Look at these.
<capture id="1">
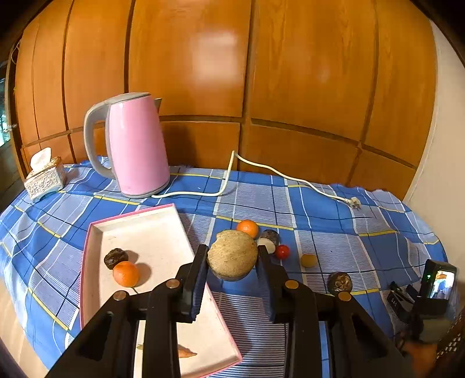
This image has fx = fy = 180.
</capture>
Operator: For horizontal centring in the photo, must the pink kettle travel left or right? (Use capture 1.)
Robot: Right
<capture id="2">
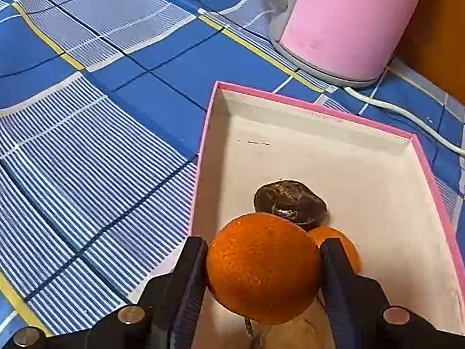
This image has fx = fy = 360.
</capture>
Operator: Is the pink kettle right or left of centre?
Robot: Right
